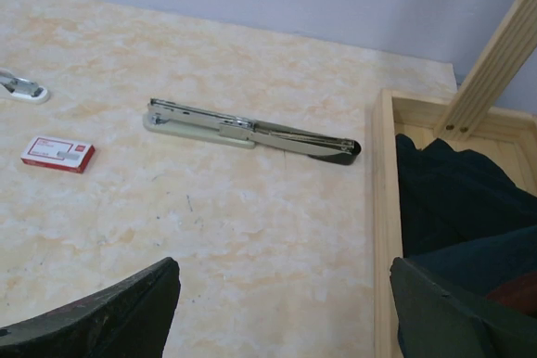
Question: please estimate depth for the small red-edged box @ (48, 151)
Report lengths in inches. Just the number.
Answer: 16.8

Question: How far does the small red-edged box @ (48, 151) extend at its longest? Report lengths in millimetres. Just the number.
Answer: 73

